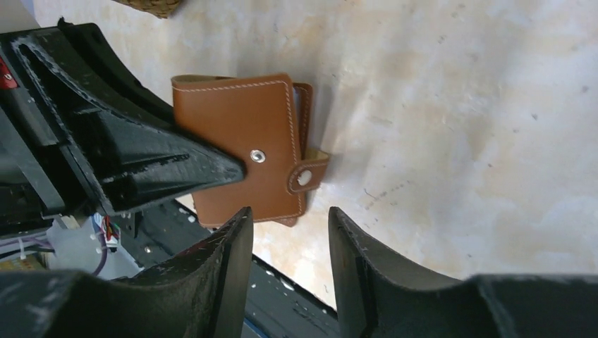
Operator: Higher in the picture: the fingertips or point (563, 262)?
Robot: The fingertips
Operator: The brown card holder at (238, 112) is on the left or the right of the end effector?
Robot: Left
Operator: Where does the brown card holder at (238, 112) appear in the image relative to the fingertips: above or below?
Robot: Above
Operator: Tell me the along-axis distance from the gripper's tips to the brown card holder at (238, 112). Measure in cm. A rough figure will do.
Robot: 5 centimeters
